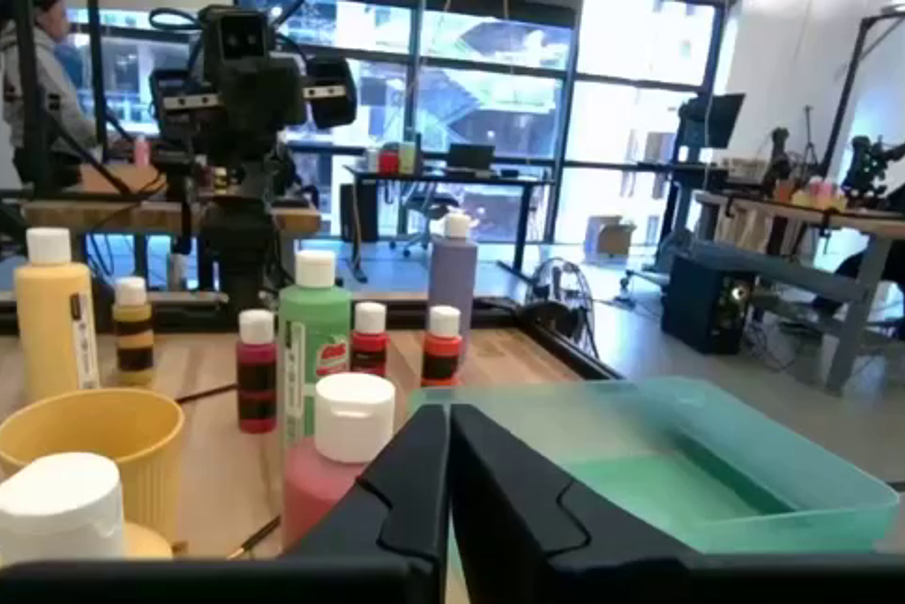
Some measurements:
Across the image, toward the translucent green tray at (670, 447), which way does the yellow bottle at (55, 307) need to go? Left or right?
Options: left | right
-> right
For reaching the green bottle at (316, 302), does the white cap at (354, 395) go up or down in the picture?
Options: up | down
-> up
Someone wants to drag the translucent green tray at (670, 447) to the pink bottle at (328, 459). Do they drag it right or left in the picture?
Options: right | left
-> left
